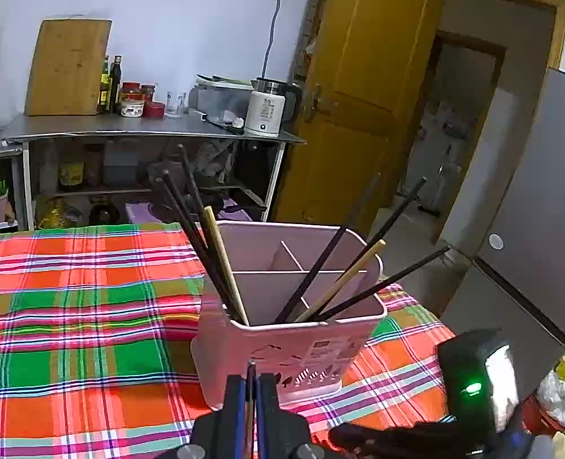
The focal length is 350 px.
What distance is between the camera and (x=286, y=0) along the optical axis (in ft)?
5.12

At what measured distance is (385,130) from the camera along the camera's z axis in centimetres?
189.7

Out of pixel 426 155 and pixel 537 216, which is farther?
pixel 426 155

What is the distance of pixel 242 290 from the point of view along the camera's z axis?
0.27m

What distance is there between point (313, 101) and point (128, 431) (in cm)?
153.6

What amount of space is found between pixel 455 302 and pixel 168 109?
4.817 ft

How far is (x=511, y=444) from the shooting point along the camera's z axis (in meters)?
0.13

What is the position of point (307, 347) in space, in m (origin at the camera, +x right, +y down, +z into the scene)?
(0.021, 0.094, 0.267)

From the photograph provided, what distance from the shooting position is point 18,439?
17.4 cm

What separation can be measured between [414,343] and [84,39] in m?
1.55

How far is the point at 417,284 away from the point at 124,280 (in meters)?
2.15

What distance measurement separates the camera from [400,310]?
19.19 inches

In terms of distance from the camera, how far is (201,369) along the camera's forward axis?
0.30 metres

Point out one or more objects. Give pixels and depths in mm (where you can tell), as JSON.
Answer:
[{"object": "wooden door", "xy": [360, 94], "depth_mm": 1668}, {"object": "pink utensil basket", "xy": [291, 342], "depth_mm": 255}, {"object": "grey fridge", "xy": [563, 223]}, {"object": "plaid tablecloth", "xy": [39, 336], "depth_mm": 272}]

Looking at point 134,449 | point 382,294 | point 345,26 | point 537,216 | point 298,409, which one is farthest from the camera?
point 345,26

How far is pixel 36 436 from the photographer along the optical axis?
0.18 m

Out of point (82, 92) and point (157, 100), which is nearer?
point (82, 92)

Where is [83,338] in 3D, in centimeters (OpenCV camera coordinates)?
(-19.7, 10.2, 29.0)
